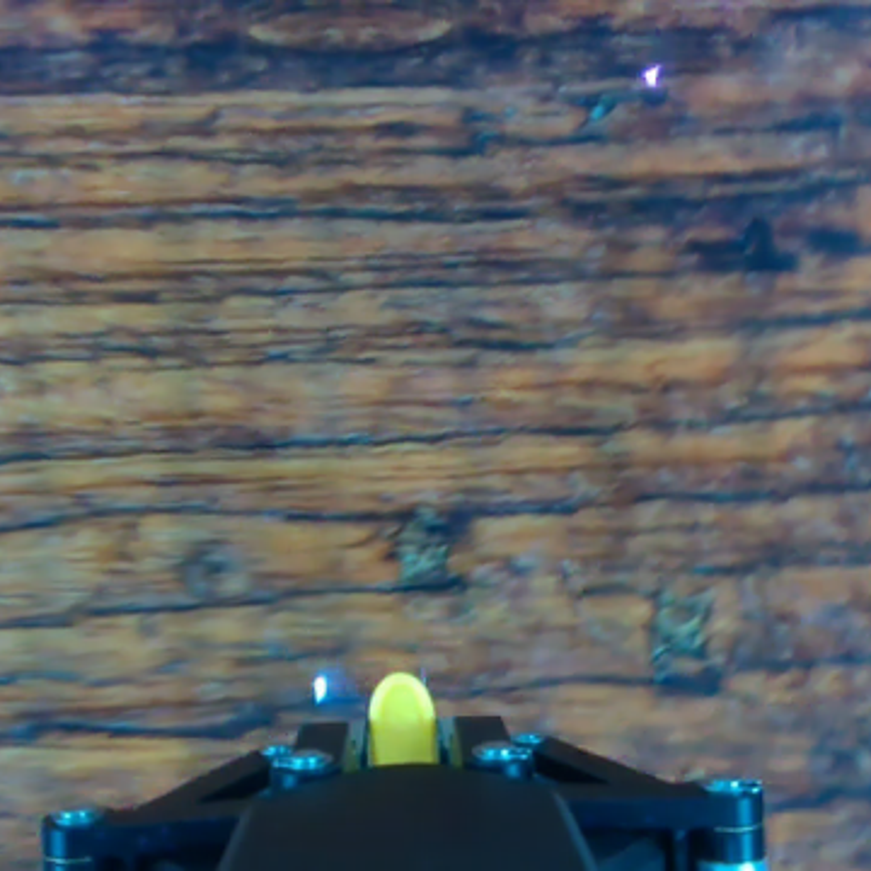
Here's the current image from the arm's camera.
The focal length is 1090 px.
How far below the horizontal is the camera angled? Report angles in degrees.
83
